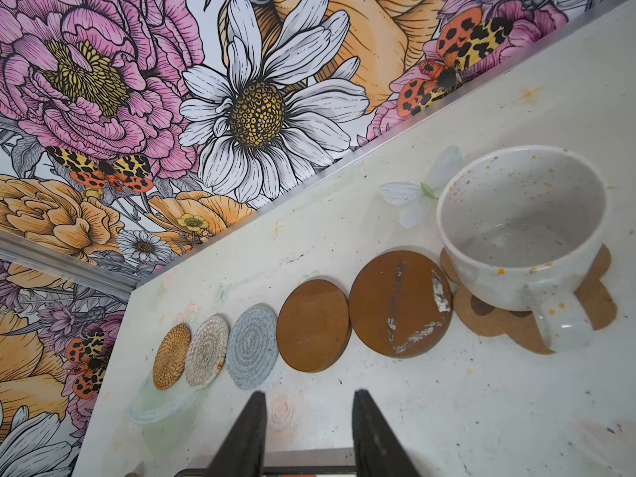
Report the depth value at the spot at pixel (270, 203). Measure in centimeters. Round it. Format: JSON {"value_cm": 55}
Tell me how far into the scene the spot at pixel (539, 460) sits, measured from the camera. Measure in centimeters. Round it. Format: JSON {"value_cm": 19}
Along the viewing direction, how far away is the spot at pixel (604, 50) in centimeters? Round it. Format: JSON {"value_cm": 30}
How much extra depth does the spot at pixel (369, 106) have over the spot at pixel (499, 356) in centimeters? Round it. Format: JSON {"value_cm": 20}
Quick check: how far is the spot at pixel (196, 27) from the spot at pixel (604, 50) in centimeters? Round it. Format: JSON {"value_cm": 45}
